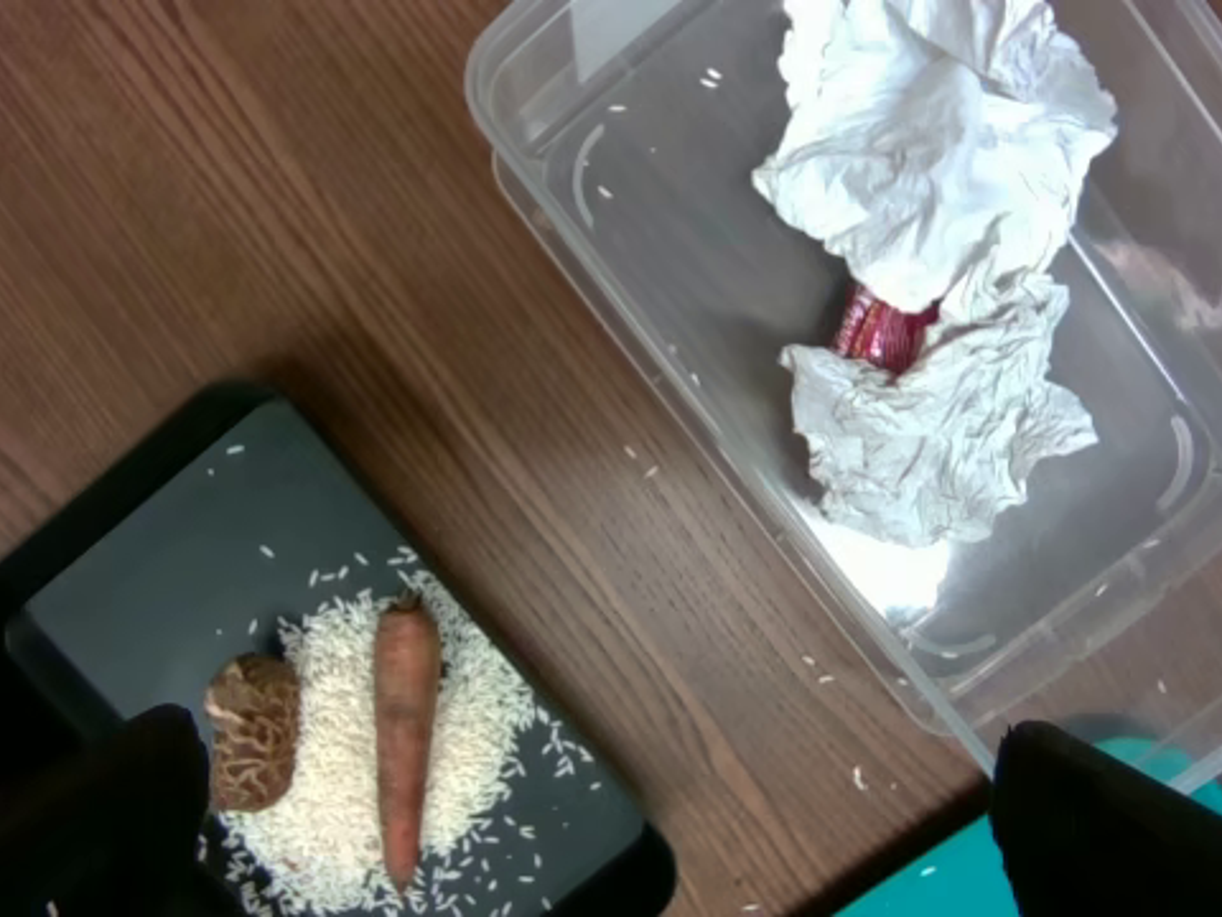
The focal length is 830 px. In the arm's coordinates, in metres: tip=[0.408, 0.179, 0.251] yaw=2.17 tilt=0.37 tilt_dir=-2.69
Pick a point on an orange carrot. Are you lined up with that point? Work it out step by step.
Orange carrot: pixel (406, 635)
Where the gripper would land: (565, 488)
Error right in the image ≈ -0.062 m
Error up in the image ≈ -0.056 m
Image right, in the arm's axes = (cos(yaw), sin(yaw)) = (cos(2.17), sin(2.17)) = (-0.564, 0.826)
Image up, in the arm's axes = (-sin(yaw), cos(yaw)) = (-0.826, -0.564)
Move = error right × image right + error up × image up = -0.062 × (-0.564, 0.826) + (-0.056) × (-0.826, -0.564) = (0.081, -0.020) m
New position = tip + move = (0.408, 0.179) + (0.081, -0.020) = (0.489, 0.159) m
Distance to move = √(0.081² + (-0.020)²) = 0.083 m
Lined up (within 0.02 m)? 0.083 ≥ 0.02, so no
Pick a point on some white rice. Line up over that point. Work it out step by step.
White rice: pixel (309, 839)
Where the gripper would land: (565, 488)
Error right in the image ≈ -0.109 m
Error up in the image ≈ -0.153 m
Image right, in the arm's axes = (cos(yaw), sin(yaw)) = (cos(2.17), sin(2.17)) = (-0.564, 0.826)
Image up, in the arm's axes = (-sin(yaw), cos(yaw)) = (-0.826, -0.564)
Move = error right × image right + error up × image up = -0.109 × (-0.564, 0.826) + (-0.153) × (-0.826, -0.564) = (0.188, -0.004) m
New position = tip + move = (0.408, 0.179) + (0.188, -0.004) = (0.596, 0.175) m
Distance to move = √(0.188² + (-0.004)²) = 0.188 m
Lined up before the move (within 0.02 m)? 0.188 ≥ 0.02, so no
